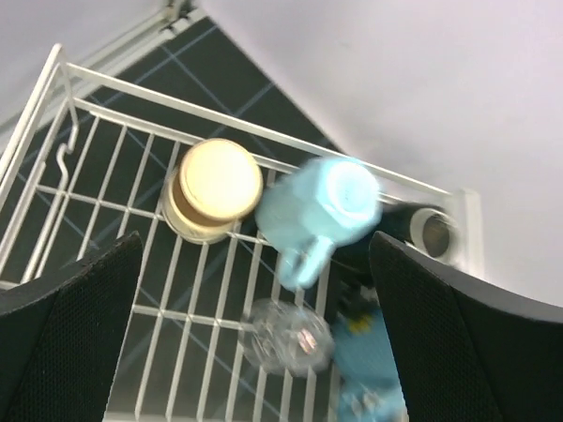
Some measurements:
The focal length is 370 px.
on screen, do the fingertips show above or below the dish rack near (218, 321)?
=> Above
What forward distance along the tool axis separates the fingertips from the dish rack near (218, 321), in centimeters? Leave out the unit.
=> 6.3
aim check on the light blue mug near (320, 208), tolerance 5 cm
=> No
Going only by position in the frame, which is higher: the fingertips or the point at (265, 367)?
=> The fingertips
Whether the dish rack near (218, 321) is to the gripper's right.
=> No
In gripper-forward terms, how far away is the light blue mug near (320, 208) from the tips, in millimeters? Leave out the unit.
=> 98
